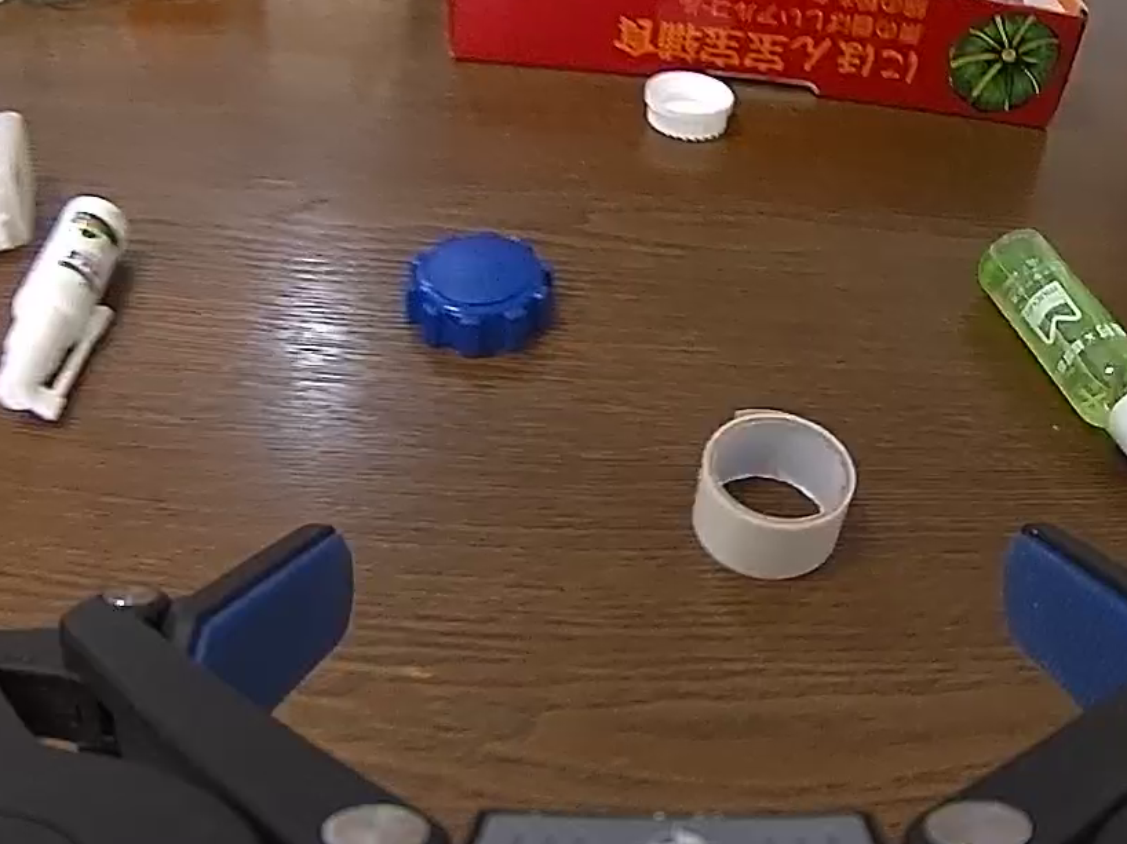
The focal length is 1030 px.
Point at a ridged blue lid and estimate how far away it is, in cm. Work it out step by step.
Location: (482, 289)
Edges: (405, 293), (551, 293)
Size in the image = 551 − 405 = 146 px
True size ≈ 5.1 cm
Distance = focal length × true size ÷ size in the image = 1030 × 5.1 ÷ 146 = 36.0 cm
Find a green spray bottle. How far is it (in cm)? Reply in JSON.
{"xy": [1072, 333], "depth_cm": 35.4}
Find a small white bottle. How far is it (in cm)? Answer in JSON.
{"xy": [62, 314], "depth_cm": 31.0}
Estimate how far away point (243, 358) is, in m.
0.335
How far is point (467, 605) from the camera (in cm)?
27.2
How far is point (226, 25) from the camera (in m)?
0.535
